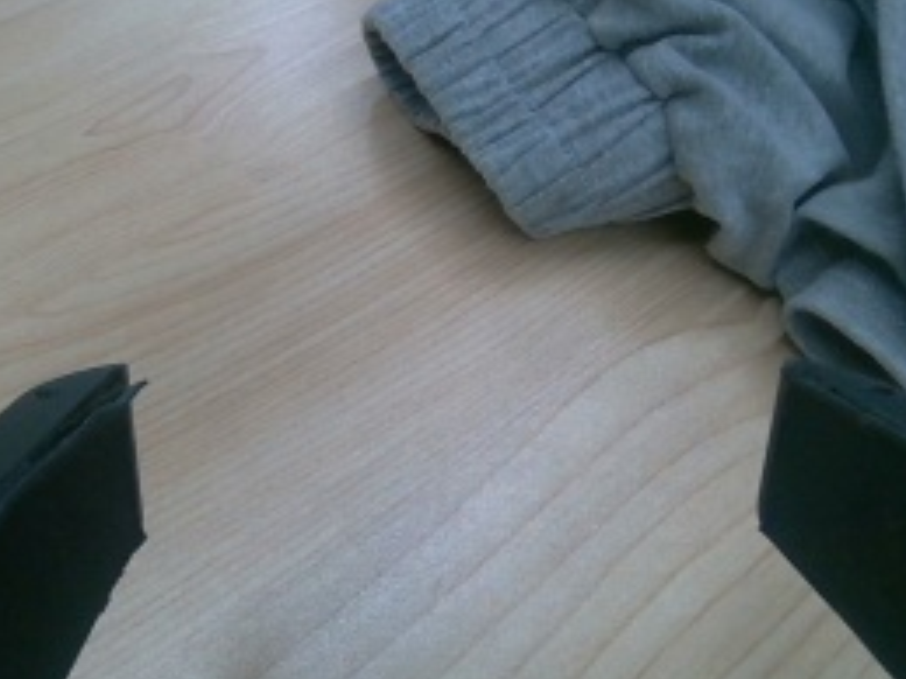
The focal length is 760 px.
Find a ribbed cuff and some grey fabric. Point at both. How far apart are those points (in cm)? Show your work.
Ribbed cuff: at (501, 78), depth ≈ 18.9 cm
Grey fabric: at (837, 89), depth ≈ 17.6 cm
Offset in the image plane ≈ 7.7 cm
Depth offset = 18.9 − 17.6 = 1.3 cm
Distance = √(offset in the image plane² + depth offset²) = √(7.7² + 1.3²) = 7.8 cm
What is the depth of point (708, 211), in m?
0.177
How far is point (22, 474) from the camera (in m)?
0.070
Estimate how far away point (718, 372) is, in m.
0.179
